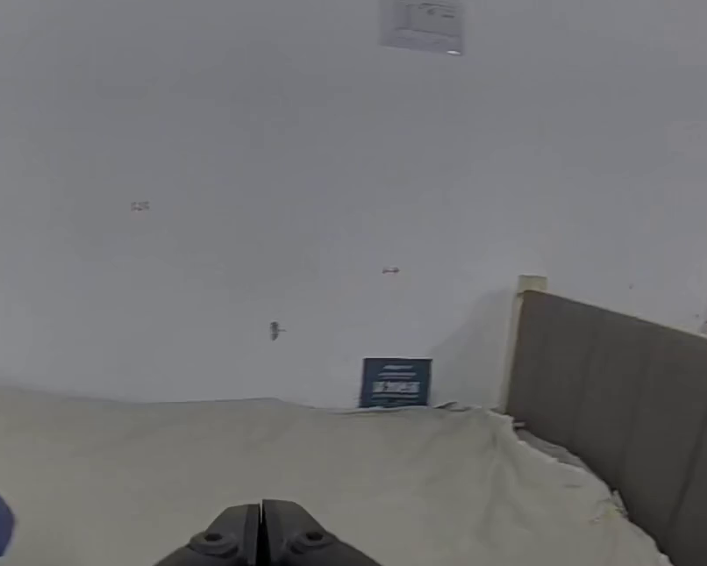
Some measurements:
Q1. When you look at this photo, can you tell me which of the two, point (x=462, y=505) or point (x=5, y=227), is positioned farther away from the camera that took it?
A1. point (x=5, y=227)

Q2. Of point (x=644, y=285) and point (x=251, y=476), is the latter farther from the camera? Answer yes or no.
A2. No.

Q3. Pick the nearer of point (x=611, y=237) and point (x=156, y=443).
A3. point (x=156, y=443)

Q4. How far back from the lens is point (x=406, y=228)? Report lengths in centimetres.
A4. 121.8

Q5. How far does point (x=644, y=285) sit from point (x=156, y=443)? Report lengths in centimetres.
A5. 137.1

